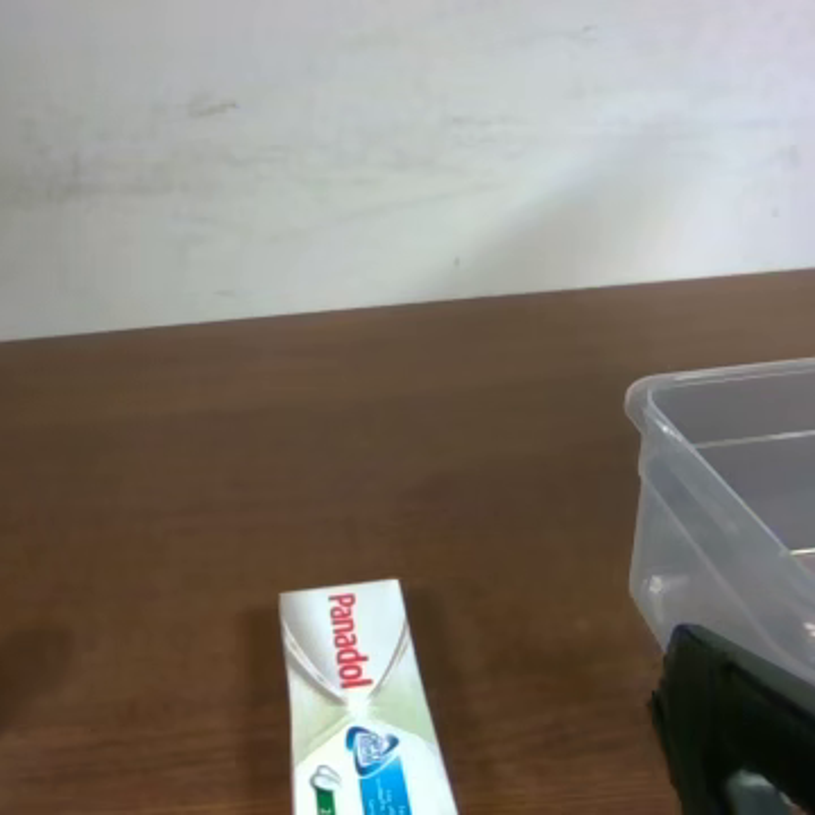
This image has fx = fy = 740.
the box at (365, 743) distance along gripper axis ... 4 inches
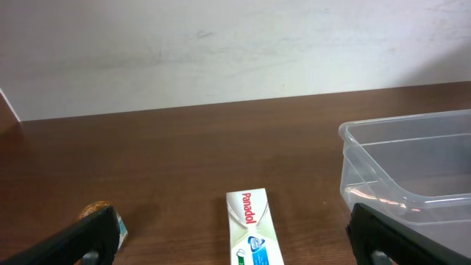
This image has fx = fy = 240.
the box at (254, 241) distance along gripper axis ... 4 inches
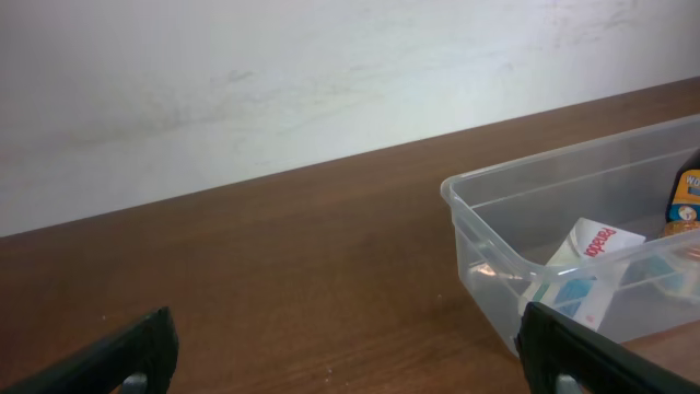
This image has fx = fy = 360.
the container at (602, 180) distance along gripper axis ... 9 inches
